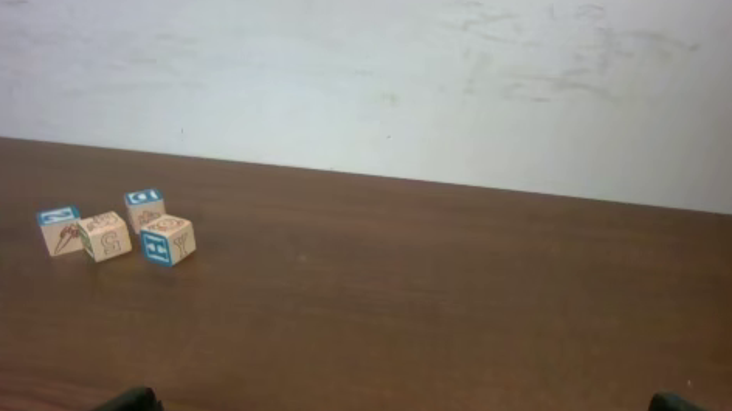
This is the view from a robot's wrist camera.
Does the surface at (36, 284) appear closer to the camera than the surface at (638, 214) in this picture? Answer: Yes
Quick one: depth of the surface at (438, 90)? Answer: About 58.5 centimeters
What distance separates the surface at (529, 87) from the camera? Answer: About 56.3 centimeters
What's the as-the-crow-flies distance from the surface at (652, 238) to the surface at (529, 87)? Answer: About 21.4 centimeters
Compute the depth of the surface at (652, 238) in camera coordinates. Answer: About 52.4 centimeters
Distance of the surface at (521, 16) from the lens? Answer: About 53.3 centimeters
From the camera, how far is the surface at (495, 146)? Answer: About 60.1 centimeters
